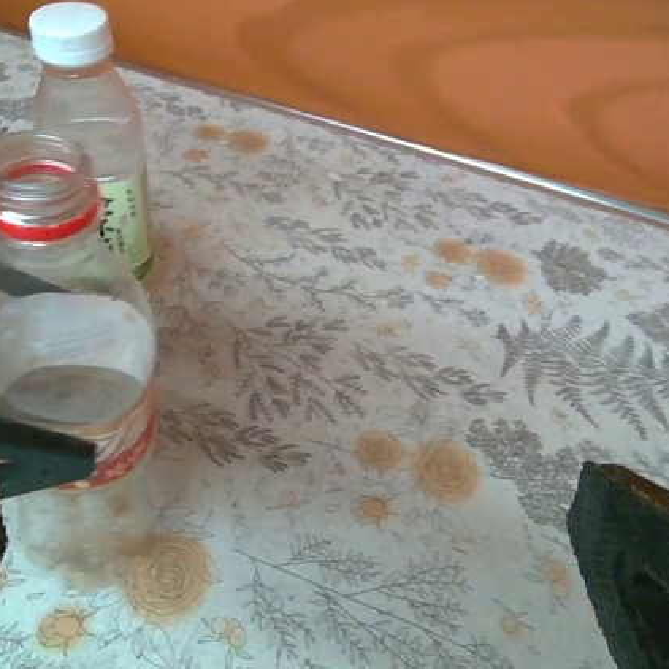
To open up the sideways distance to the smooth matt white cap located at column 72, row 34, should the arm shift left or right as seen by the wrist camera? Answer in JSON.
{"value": "right"}
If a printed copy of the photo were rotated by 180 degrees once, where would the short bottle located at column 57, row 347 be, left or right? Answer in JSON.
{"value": "right"}
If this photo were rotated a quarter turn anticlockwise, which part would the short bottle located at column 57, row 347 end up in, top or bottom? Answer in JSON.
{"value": "bottom"}
